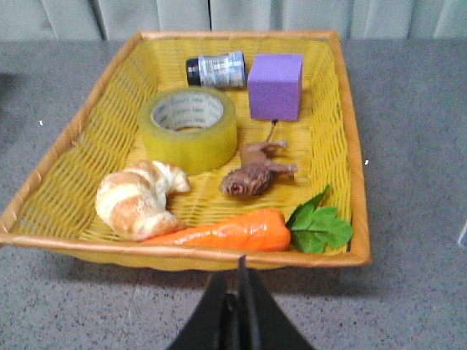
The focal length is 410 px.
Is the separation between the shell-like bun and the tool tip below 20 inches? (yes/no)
yes
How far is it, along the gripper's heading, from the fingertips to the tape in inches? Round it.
16 inches
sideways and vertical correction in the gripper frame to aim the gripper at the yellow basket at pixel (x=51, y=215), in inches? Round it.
left by 6 inches, down by 3 inches
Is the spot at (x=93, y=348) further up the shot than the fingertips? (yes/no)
no
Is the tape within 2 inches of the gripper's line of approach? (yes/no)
no
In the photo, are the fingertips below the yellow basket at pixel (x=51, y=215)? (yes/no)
yes
